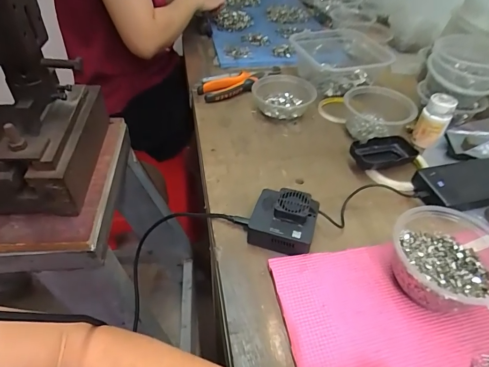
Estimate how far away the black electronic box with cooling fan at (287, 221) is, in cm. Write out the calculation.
Endpoints: (248, 219), (313, 237)
True span ≈ 8.4 cm
Apparent span = √((313 − 248)² + (237 − 219)²) = 67 px
Focal length ≈ 340 px
Distance from the camera = focal length × true span / apparent span = 340 × 8.4 / 67 = 42.6 cm
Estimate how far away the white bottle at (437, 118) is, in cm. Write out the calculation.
Endpoints: (447, 94), (419, 148)
True span ≈ 10.0 cm
Apparent span = √((447 − 419)² + (148 − 94)²) = 61 px
Distance from the camera = focal length × true span / apparent span = 340 × 10.0 / 61 = 55.7 cm
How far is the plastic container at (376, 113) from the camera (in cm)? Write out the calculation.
Endpoints: (346, 112), (418, 112)
True span ≈ 12.5 cm
Apparent span = 418 − 346 = 72 px
Distance from the camera = focal length × true span / apparent span = 340 × 12.5 / 72 = 59.0 cm
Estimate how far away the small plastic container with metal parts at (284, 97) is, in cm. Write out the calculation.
Endpoints: (252, 93), (317, 93)
True span ≈ 12.2 cm
Apparent span = 317 − 252 = 65 px
Distance from the camera = focal length × true span / apparent span = 340 × 12.2 / 65 = 63.8 cm
